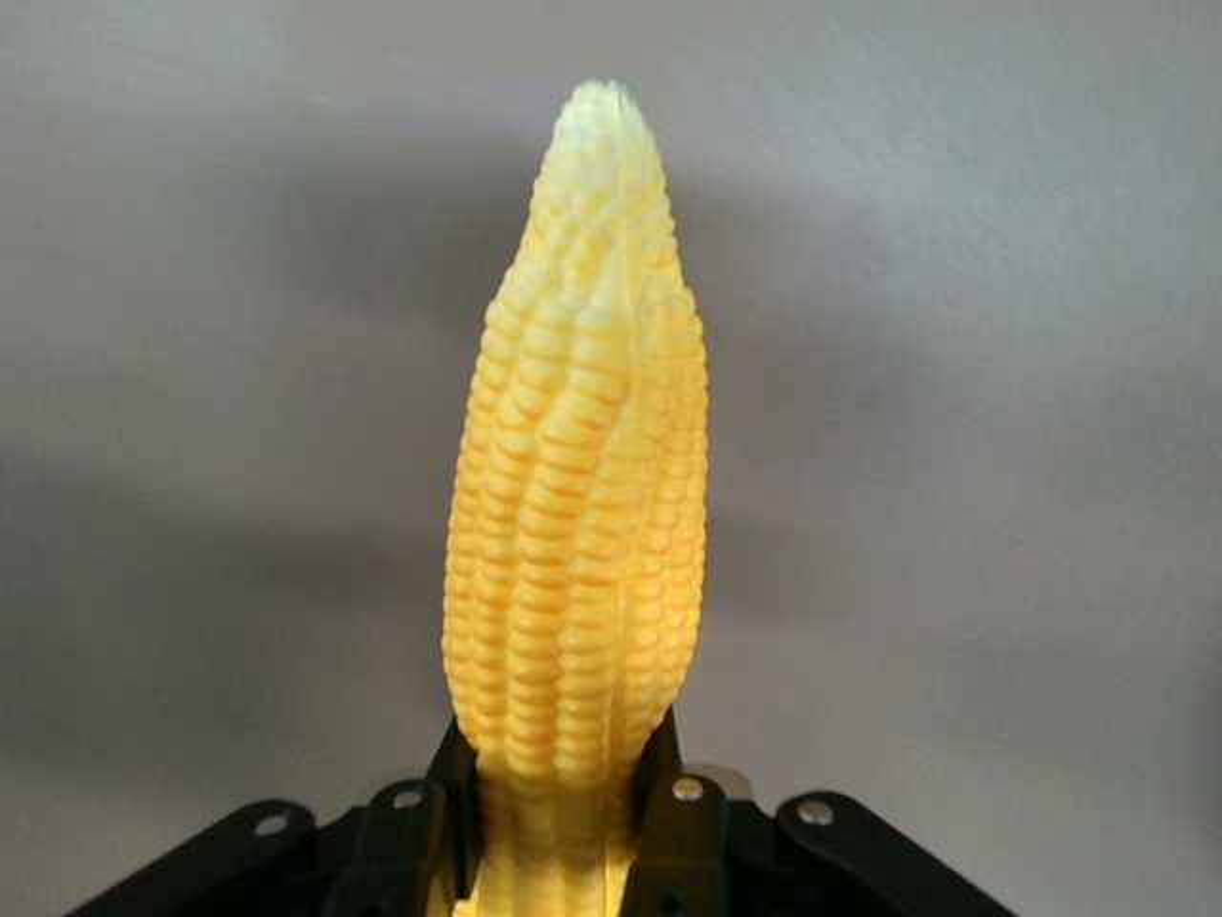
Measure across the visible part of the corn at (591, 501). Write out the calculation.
True span: about 4.2 cm
Endpoints: (452, 496), (704, 506)
Span in pixels = sqrt((704 - 452)^2 + (506 - 496)^2) = 252 px
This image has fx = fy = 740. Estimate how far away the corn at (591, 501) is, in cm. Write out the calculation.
Depth = focal length * true span / span in pixels = 740 * 4.2 / 252 = 12.3 cm
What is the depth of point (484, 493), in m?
0.12
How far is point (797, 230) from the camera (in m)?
0.18
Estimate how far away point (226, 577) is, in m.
0.24
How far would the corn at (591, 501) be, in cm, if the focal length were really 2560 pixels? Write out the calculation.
Depth = focal length * true span / span in pixels = 2560 * 4.2 / 252 = 42.7 cm
